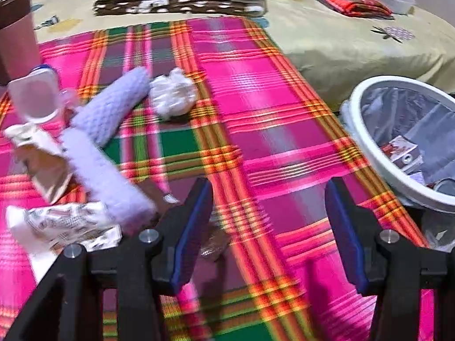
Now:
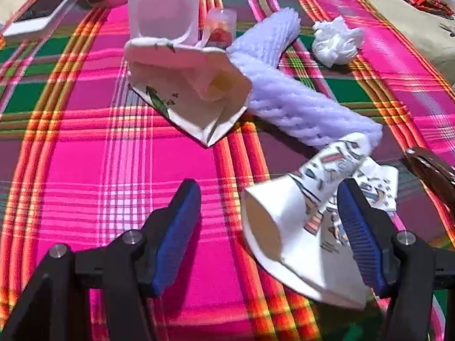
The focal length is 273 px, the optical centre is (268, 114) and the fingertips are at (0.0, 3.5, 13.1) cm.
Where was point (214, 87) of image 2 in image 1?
[42, 164]
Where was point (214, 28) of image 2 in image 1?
[63, 108]
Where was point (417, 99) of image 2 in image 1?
[264, 137]
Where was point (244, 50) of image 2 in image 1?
[73, 125]
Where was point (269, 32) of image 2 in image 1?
[103, 101]
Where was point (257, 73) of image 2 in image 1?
[68, 150]
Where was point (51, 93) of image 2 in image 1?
out of view
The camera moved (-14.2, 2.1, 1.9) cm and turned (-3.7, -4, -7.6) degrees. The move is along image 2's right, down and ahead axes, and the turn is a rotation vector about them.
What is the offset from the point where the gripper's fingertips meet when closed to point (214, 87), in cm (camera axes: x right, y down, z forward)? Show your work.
Match in image 1: (42, 164)
Lens distortion: too large to triangulate
Depth ~ 15.8 cm
Right of the camera = (x - centre x) * depth / focal length = (214 - 268) * 15.8 / 273 = -3.1 cm
Down from the camera = (y - centre y) * depth / focal length = (87 - 114) * 15.8 / 273 = -1.6 cm
Offset = (right, down, depth) - fingertips = (-3.1, -1.6, 15.8) - (0.0, 3.5, 13.1) = (-3.1, -5.1, 2.7) cm
Between the fingers? no
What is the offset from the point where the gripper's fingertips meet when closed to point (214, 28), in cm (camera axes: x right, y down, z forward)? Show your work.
Match in image 1: (63, 108)
Lens distortion: too large to triangulate
Depth ~ 21.0 cm
Right of the camera ~ -4.3 cm
Down from the camera ~ -6.9 cm
Offset = (right, down, depth) - fingertips = (-4.3, -6.9, 21.0) - (0.0, 3.5, 13.1) = (-4.3, -10.4, 7.9) cm
Between the fingers? no
